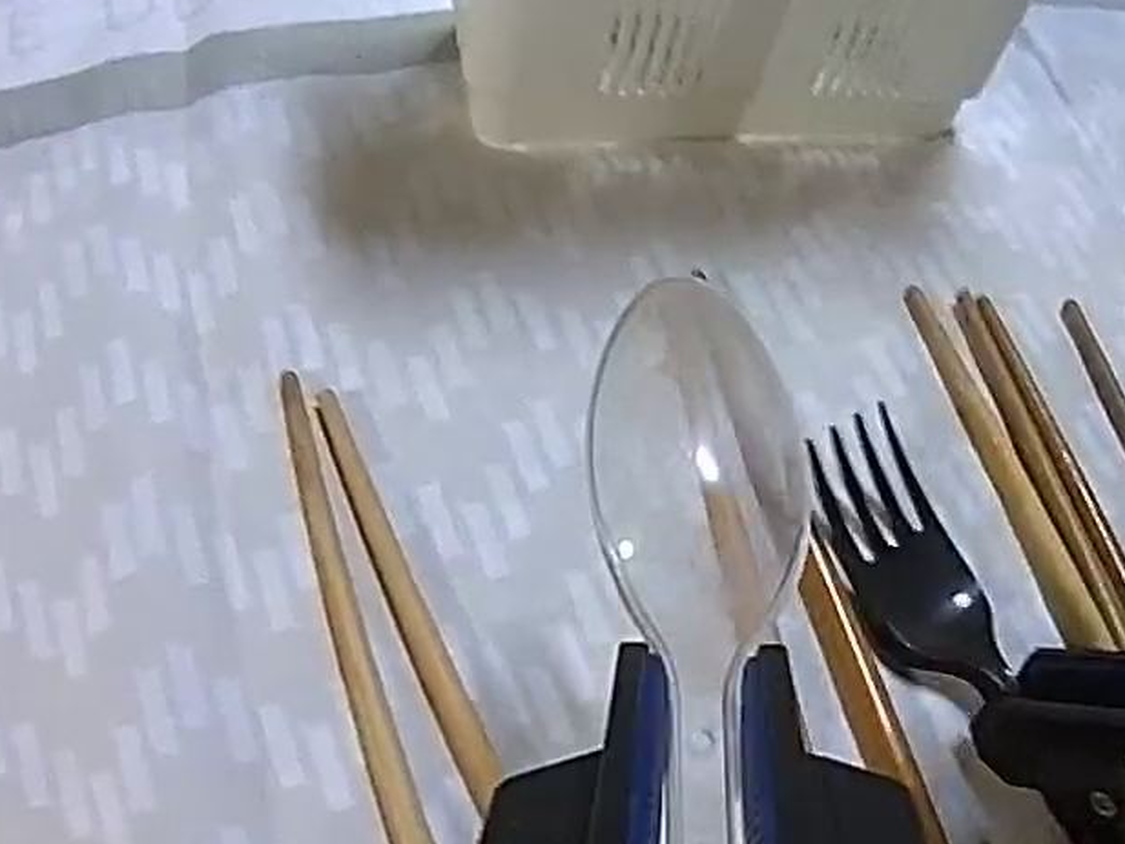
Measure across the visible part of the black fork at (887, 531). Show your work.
True size ≈ 6.0 cm
Opposite edges: (838, 430), (959, 681)
Size in the image = √((959 - 838)² + (681 - 430)²) = 279 px
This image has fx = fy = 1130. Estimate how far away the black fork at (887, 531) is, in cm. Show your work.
Distance = focal length · true size / size in the image = 1130 · 6.0 / 279 = 24.3 cm
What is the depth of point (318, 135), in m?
0.256
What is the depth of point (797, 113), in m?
0.276
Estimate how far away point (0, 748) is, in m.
0.170
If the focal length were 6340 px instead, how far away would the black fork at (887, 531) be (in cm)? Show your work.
Distance = focal length · true size / size in the image = 6340 · 6.0 / 279 = 136.3 cm
